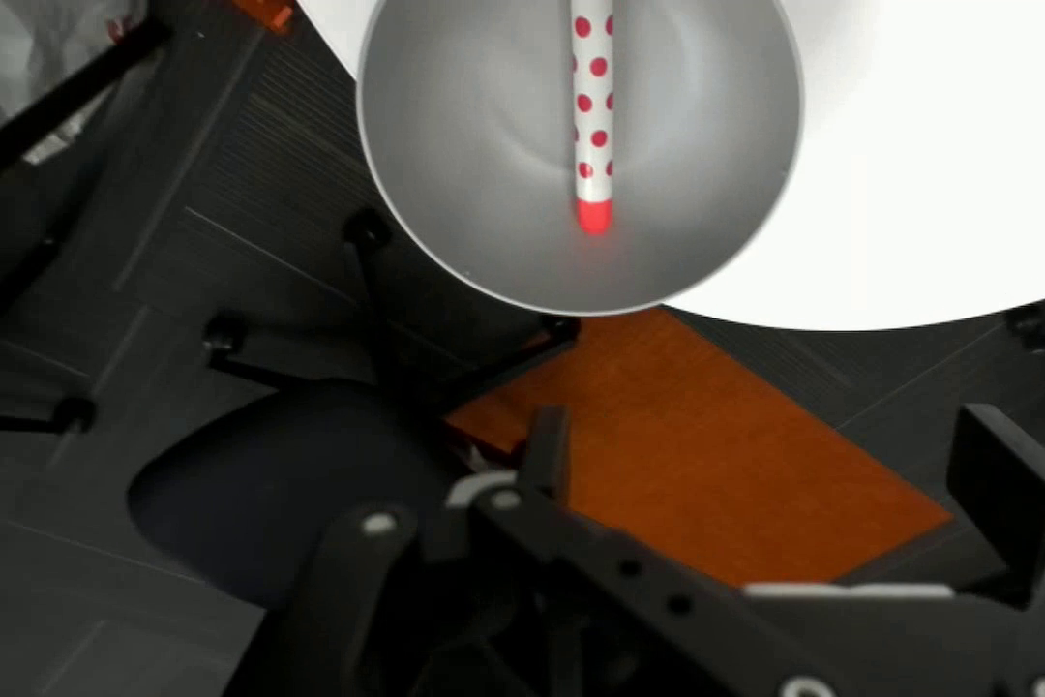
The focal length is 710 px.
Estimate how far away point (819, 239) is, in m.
0.404
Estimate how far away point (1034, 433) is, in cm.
166.3
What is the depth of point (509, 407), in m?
1.458
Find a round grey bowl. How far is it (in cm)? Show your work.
Location: (466, 59)
Edge pixels: (367, 157), (793, 157)
Size in pixels = 793 - 367 = 426 px
Physical size ~ 17.0 cm
Distance = focal length * physical size / size in pixels = 710 * 17.0 / 426 = 28.3 cm
